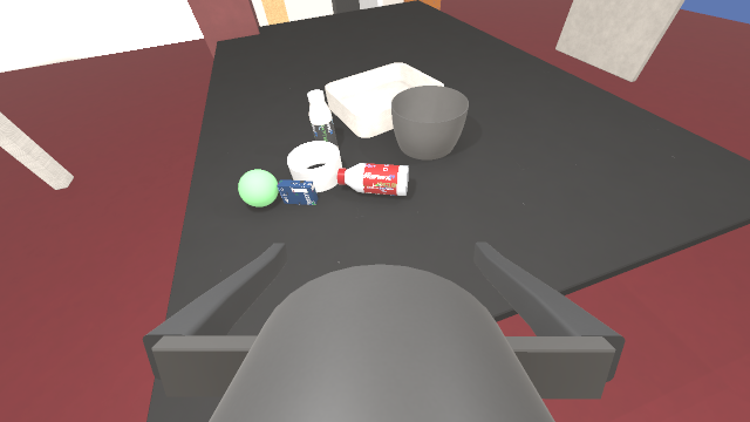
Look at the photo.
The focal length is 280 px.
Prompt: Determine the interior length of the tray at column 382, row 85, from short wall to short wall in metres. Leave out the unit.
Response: 0.23

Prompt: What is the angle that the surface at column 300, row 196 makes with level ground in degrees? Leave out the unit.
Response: 90

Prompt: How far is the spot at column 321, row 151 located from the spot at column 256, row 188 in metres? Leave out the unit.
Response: 0.16

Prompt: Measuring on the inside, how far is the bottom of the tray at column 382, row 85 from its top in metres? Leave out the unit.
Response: 0.05

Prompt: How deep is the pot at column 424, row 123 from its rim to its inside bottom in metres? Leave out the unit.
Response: 0.09

